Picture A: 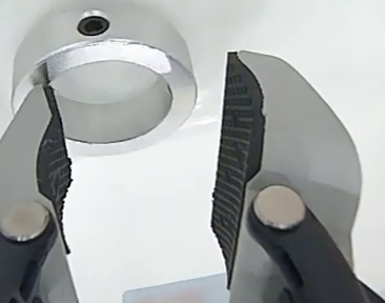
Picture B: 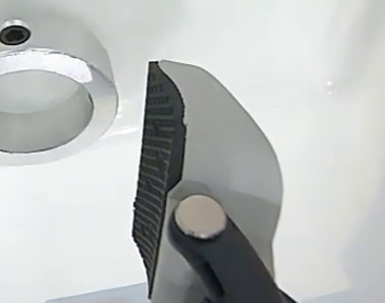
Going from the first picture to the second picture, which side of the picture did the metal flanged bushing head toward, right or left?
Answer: left
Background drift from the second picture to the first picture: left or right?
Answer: right
